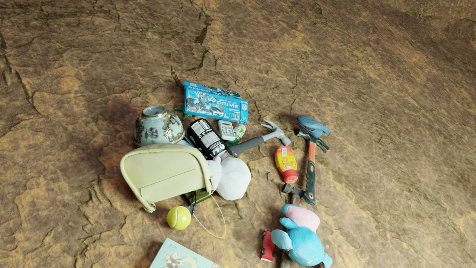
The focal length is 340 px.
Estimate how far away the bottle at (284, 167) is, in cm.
120.1
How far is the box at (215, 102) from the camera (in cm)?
126.5
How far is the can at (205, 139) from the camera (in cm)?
112.6
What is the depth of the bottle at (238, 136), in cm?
120.8
